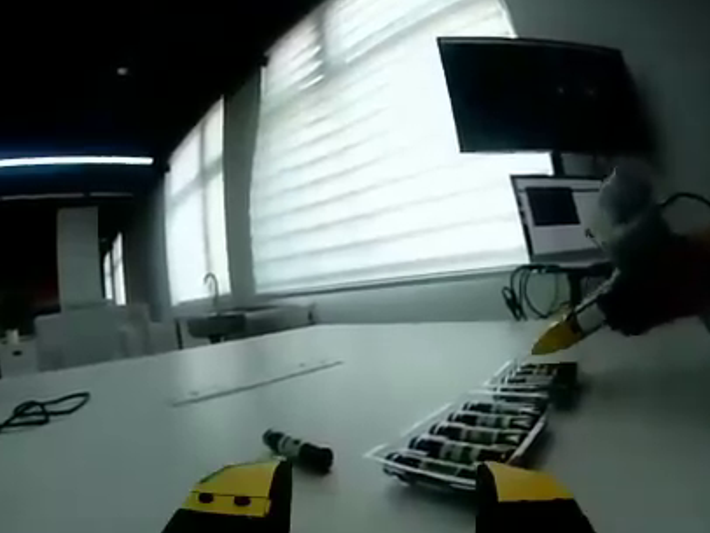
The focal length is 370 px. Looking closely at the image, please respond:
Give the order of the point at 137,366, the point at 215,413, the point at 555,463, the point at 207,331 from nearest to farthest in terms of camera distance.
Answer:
the point at 555,463 → the point at 215,413 → the point at 137,366 → the point at 207,331

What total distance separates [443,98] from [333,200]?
28.42 inches

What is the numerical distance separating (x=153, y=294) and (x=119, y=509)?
4653 millimetres

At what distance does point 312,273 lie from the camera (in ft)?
6.260

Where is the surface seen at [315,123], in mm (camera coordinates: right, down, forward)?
(-209, -756, 1833)

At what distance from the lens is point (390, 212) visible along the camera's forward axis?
5.008 ft

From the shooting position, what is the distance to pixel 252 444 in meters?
0.303

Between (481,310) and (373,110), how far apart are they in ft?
3.208

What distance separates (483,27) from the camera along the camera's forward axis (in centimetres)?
114.1

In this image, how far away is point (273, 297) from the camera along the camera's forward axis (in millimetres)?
2164

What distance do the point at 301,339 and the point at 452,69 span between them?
80.5 centimetres

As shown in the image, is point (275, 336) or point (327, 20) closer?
point (275, 336)

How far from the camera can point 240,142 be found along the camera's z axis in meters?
2.406

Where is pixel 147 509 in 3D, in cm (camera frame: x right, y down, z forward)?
(-15.5, 16.7, 19.2)

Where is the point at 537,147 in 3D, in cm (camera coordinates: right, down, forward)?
(45.1, -31.6, 82.1)

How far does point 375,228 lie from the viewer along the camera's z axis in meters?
1.590

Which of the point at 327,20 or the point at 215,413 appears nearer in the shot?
the point at 215,413

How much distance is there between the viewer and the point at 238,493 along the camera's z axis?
0.087m

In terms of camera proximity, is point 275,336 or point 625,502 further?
point 275,336

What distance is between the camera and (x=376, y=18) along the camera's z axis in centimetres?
150.0

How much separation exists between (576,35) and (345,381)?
123.8cm

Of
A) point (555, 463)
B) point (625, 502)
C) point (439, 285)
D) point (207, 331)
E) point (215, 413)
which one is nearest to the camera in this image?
point (625, 502)

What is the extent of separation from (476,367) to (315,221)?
1.495 metres
